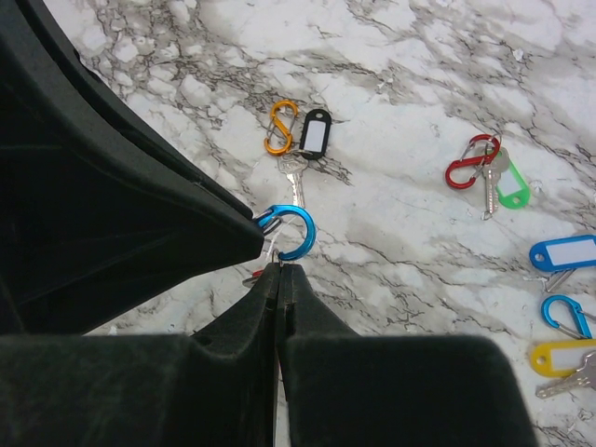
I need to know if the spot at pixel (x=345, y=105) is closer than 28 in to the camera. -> Yep.
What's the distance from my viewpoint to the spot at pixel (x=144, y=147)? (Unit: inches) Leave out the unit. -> 4.0
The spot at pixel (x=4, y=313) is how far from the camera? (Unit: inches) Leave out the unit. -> 3.4
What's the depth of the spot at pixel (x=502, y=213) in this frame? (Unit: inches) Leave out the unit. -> 10.5
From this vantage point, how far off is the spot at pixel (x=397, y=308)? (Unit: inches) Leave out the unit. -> 10.0
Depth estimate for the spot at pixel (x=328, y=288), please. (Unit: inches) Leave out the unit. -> 10.4
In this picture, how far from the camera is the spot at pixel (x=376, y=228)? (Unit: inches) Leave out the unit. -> 10.8
